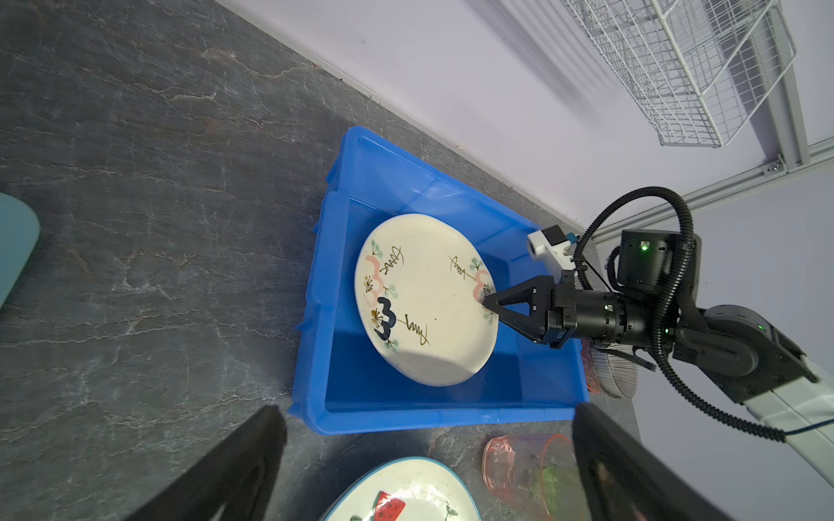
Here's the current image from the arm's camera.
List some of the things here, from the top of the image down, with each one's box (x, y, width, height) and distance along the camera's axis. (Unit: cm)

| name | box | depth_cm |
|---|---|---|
| blue plastic bin | [289, 127, 300, 308] | 32.7 |
| white plate | [354, 214, 145, 172] | 36.8 |
| round woven basket | [590, 344, 48, 54] | 43.7 |
| white plate | [321, 458, 159, 63] | 28.2 |

